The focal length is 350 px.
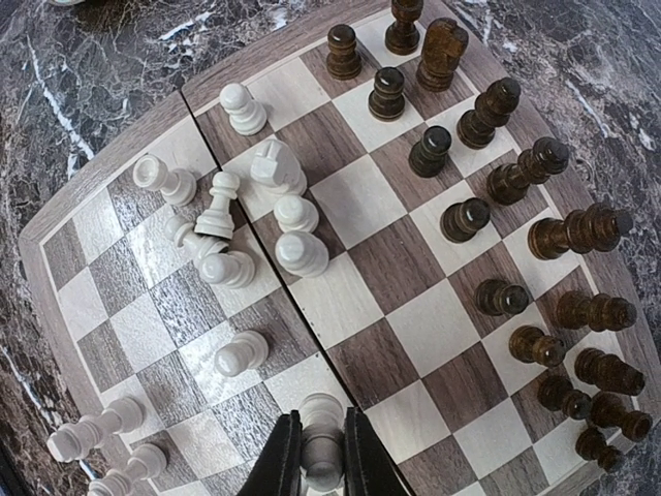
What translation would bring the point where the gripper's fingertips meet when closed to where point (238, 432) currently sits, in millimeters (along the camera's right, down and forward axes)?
(-37, 30, 48)

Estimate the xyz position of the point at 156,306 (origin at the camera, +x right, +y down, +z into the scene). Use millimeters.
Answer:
(-76, 27, 151)

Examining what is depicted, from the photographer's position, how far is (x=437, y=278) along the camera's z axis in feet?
0.45

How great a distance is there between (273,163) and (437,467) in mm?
142

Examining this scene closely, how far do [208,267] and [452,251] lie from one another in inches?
3.77

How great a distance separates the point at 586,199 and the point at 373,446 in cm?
14.5

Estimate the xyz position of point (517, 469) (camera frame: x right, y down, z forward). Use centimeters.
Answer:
(9.2, 10.3, 12.5)

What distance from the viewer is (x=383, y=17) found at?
0.497ft

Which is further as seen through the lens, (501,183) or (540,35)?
(540,35)

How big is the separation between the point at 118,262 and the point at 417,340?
144 millimetres

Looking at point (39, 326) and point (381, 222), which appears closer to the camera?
point (381, 222)

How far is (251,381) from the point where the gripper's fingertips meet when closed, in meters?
0.06

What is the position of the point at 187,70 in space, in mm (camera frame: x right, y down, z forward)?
(-82, -109, 189)

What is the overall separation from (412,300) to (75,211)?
177mm

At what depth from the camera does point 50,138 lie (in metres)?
0.20

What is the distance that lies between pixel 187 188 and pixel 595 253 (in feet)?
0.62

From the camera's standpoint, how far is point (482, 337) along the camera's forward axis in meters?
0.13

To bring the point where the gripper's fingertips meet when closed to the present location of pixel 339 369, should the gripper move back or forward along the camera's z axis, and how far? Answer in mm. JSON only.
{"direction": "forward", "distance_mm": 45}

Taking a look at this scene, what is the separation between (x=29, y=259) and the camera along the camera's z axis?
165 millimetres

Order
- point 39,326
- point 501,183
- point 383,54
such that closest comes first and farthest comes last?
point 501,183 < point 383,54 < point 39,326

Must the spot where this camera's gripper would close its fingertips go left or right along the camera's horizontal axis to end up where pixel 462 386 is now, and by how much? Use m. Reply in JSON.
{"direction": "right", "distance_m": 0.059}

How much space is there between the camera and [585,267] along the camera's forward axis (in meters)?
0.13

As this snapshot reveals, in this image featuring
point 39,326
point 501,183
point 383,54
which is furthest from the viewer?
point 39,326

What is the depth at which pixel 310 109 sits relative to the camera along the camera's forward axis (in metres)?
0.15

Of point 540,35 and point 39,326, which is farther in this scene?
point 39,326

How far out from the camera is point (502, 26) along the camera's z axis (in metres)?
0.17

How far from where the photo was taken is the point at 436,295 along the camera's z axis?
0.14m
